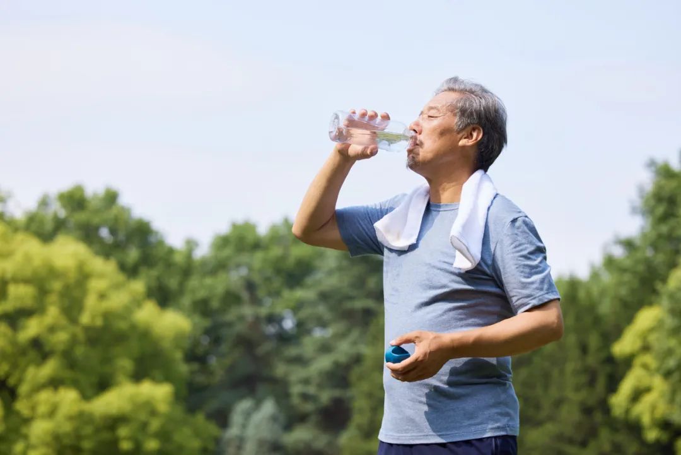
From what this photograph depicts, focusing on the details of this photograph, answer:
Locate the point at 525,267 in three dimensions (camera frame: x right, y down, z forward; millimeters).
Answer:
(650, 140, 4133)

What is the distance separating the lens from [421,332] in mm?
3945

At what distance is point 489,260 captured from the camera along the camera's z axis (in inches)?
167

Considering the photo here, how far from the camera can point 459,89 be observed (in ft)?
15.1

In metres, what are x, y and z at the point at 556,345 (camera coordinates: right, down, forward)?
(7.85, 4.28, 42.75)

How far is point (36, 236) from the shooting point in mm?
46562

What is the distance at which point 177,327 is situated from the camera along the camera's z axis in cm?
3959

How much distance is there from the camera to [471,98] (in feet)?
14.9

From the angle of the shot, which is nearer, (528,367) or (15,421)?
(15,421)

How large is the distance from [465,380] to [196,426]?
3915 centimetres

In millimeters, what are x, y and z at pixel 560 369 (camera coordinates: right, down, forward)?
(8008, 5155, 42750)

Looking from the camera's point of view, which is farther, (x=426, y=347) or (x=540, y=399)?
(x=540, y=399)

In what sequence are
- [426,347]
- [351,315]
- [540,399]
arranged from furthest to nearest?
1. [351,315]
2. [540,399]
3. [426,347]

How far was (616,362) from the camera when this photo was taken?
4238cm

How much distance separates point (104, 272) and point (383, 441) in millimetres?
34286

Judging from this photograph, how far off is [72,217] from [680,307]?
25.4 m

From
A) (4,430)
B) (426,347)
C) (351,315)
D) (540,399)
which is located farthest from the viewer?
(351,315)

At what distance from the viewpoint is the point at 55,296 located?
35469 millimetres

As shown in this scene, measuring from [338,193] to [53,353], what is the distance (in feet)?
106

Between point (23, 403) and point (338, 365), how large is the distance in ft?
61.2

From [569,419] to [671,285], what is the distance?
10.9 meters

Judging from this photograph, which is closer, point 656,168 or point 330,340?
point 656,168

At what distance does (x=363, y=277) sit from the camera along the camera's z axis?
50.8 m
